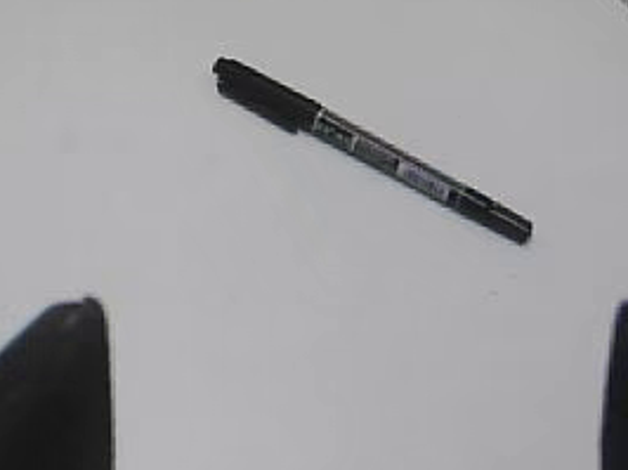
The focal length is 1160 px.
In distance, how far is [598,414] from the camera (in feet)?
1.27

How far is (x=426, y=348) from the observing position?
0.40m

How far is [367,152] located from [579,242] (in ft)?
0.28

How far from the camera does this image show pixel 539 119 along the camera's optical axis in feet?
1.49

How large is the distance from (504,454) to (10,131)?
0.715ft

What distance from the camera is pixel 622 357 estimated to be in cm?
11.2

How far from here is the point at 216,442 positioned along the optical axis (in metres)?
0.38

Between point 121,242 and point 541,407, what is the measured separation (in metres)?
0.16

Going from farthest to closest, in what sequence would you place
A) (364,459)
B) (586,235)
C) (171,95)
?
(171,95)
(586,235)
(364,459)

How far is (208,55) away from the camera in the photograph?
0.47 meters

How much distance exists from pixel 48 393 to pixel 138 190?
33.7 centimetres

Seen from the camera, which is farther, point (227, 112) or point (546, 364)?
point (227, 112)

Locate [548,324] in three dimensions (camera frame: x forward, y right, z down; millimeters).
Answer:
(406, 81, 30)

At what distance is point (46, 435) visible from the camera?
10.1 centimetres

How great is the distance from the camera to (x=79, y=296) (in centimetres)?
40.9

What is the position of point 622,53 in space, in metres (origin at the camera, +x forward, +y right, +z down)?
(0.474, 0.127, -0.075)

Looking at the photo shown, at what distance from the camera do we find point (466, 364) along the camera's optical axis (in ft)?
1.30

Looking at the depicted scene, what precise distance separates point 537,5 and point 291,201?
5.74 inches

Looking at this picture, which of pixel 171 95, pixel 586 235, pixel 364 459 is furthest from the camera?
pixel 171 95

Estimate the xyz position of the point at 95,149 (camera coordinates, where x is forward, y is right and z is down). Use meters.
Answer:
(0.443, -0.083, -0.032)

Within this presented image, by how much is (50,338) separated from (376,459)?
0.920 ft

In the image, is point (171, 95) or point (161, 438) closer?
point (161, 438)

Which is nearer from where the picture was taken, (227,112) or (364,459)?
(364,459)
